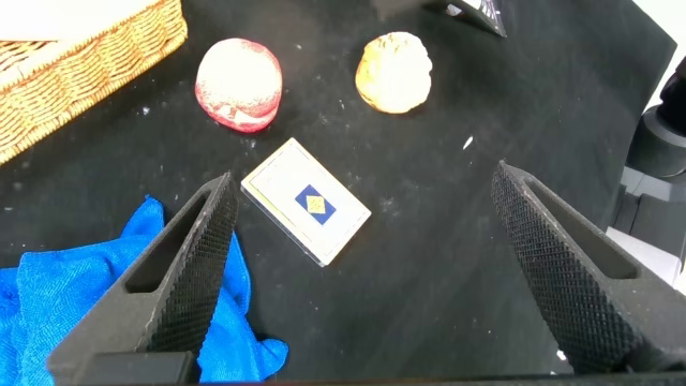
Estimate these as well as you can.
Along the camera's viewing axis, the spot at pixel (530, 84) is 17.5 inches out.
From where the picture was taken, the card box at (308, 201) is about 11.4 inches away.
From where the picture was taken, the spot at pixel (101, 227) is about 9.9 inches away.
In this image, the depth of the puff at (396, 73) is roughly 13.1 inches.
